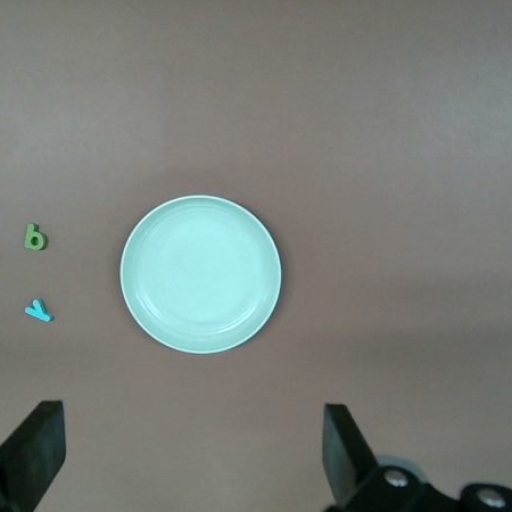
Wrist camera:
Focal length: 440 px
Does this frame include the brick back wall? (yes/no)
No.

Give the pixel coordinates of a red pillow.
There isn't a red pillow in this view.

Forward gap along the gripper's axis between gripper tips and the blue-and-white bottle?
I can't find the blue-and-white bottle in this picture.

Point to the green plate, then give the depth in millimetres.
<200, 274>, 563 millimeters

